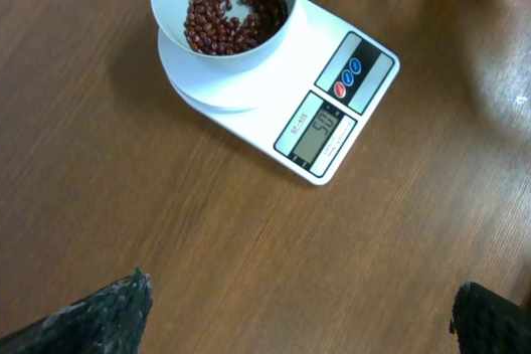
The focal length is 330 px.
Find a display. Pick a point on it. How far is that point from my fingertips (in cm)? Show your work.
Where the fingertips would meet: at (304, 297), depth ~ 9.5 cm
Display: at (323, 125), depth ~ 31.4 cm
Forward = object depth - fingertip depth = 31.4 - 9.5 = 21.9 cm
Right of the fingertips ~ 1.6 cm
Down from the fingertips ~ -8.8 cm
Distance = sqrt(forward**2 + right**2 + down**2) = sqrt(21.9**2 + 1.6**2 + (-8.8)**2) = 23.7 cm
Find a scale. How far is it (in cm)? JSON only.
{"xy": [294, 105], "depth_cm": 31.2}
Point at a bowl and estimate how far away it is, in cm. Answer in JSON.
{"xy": [256, 56], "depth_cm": 26.8}
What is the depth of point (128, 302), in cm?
8.4
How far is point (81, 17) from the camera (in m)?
0.357
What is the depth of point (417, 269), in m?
0.312
